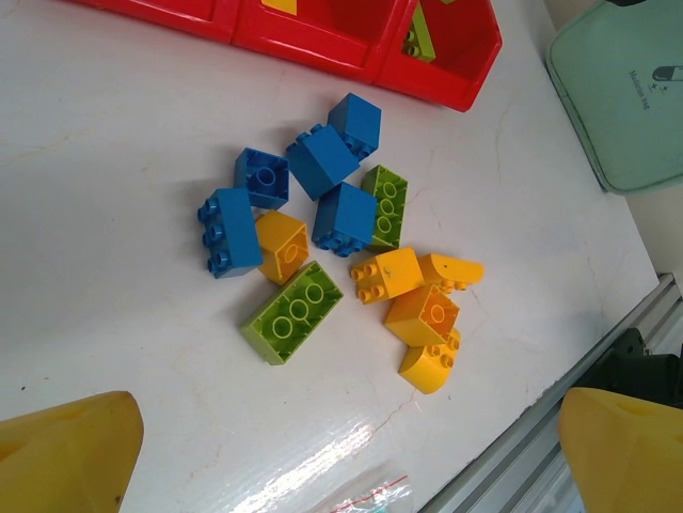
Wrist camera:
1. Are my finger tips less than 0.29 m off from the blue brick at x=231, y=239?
yes
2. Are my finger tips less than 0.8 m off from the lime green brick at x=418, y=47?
yes
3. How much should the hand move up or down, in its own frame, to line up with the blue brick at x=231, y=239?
down by 0.023 m
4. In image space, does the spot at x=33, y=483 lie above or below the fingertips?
below
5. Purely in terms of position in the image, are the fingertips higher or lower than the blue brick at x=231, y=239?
lower
